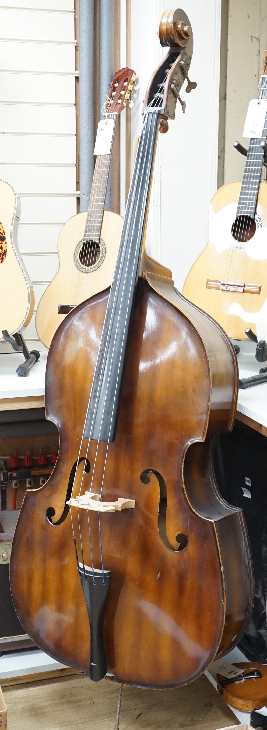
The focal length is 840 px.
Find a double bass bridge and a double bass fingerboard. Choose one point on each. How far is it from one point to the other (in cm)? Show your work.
Double bass bridge: at (100, 504), depth ≈ 210.1 cm
Double bass fingerboard: at (122, 292), depth ≈ 213.3 cm
Offset across the image ≈ 53.9 cm
Depth offset = 213.3 − 210.1 = 3.2 cm
Distance = √(offset across the image² + depth offset²) = √(53.9² + 3.2²) = 54.0 cm
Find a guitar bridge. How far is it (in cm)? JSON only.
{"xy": [233, 286], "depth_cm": 264.8}
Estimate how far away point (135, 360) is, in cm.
214.0
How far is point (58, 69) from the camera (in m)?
3.23
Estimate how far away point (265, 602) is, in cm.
258.1
